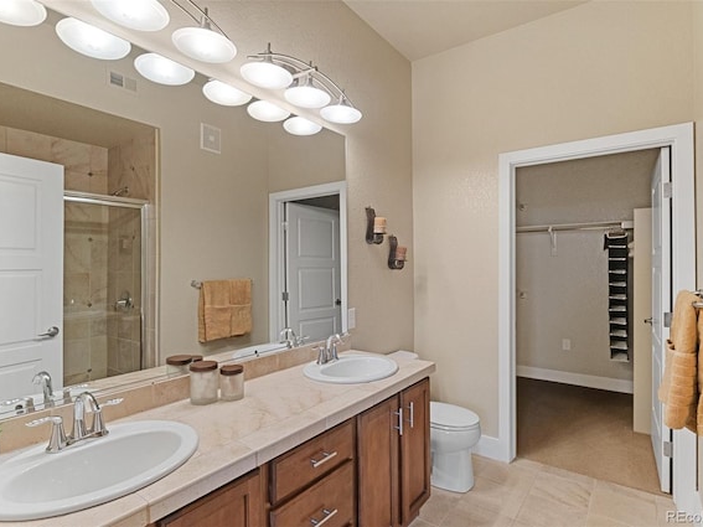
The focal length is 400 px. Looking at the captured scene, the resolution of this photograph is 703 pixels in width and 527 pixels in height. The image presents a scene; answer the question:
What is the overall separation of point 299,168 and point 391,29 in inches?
52.5

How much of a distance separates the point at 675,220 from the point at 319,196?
1.96 metres

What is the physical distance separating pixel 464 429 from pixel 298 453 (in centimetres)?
139

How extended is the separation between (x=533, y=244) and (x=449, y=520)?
3.43 metres

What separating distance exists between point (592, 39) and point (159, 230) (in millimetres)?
2708

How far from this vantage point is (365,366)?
2194mm

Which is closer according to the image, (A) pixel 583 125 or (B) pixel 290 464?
(B) pixel 290 464

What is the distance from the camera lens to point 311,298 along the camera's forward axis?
2.29m

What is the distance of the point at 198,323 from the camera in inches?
67.1

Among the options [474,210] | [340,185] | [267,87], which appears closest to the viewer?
[267,87]

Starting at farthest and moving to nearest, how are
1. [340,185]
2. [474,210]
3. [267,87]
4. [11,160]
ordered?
[474,210] > [340,185] > [267,87] > [11,160]

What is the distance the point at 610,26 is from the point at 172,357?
118 inches

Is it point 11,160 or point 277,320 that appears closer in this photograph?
point 11,160

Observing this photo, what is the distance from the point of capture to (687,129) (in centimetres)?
218

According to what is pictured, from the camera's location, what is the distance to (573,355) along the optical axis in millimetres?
4543

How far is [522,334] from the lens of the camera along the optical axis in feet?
15.9

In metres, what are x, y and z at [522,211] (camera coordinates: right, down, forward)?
(2.01, -0.61, 4.76)

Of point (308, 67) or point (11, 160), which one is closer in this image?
point (11, 160)

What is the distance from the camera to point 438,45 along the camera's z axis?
2.95 m

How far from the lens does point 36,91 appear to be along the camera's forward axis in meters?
1.25

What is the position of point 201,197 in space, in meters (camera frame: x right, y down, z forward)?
(-0.64, -0.28, 1.72)

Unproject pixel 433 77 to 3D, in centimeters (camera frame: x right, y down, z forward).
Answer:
(62, -142, 308)

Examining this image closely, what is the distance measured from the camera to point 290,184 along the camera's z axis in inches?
83.9
